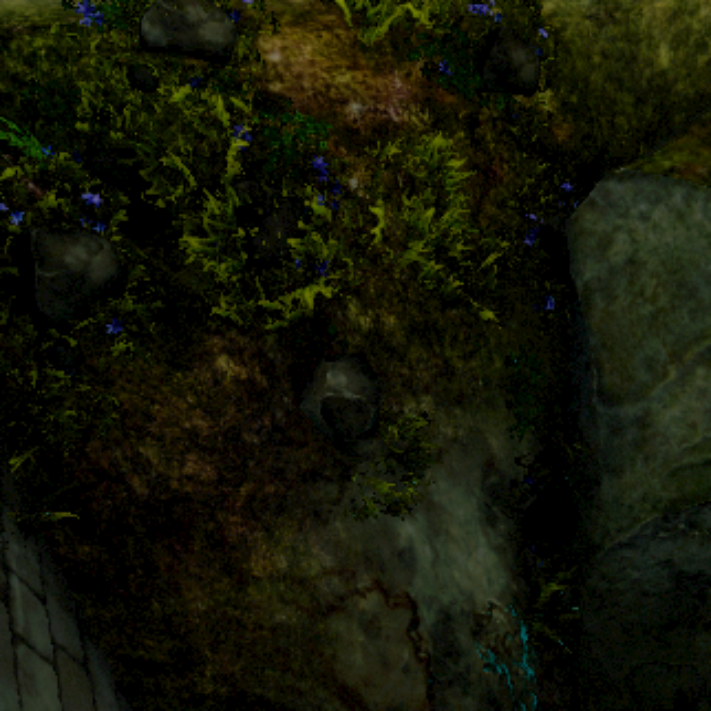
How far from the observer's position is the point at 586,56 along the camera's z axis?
7014 mm

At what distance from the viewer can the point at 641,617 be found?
7365 mm

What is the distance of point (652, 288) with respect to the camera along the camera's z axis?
607 cm

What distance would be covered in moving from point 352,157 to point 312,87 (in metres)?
0.63

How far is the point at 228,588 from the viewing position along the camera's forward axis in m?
5.41

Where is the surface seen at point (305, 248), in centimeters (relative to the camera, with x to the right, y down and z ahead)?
(-34, -78, 547)

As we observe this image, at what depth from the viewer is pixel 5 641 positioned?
134 inches

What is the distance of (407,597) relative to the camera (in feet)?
19.4

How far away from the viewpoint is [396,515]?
18.2ft

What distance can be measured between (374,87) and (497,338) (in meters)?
2.38

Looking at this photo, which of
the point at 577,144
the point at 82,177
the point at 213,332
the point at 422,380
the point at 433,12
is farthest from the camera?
the point at 577,144

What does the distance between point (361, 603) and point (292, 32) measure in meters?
4.75

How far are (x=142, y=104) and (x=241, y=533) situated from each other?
129 inches

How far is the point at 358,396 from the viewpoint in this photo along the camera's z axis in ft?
16.7

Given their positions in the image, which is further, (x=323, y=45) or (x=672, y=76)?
(x=672, y=76)

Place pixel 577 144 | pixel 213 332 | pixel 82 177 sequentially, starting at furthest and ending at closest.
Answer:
pixel 577 144
pixel 213 332
pixel 82 177

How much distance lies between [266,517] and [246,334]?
1.42 metres

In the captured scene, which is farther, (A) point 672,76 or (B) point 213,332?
(A) point 672,76

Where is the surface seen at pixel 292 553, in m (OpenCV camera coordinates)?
(-0.48, 1.59, 5.58)

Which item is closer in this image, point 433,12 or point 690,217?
point 690,217

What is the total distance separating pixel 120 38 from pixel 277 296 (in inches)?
85.8

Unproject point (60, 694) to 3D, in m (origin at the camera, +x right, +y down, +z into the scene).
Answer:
(-1.55, 1.82, 3.79)

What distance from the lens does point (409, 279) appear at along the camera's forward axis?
5.92m
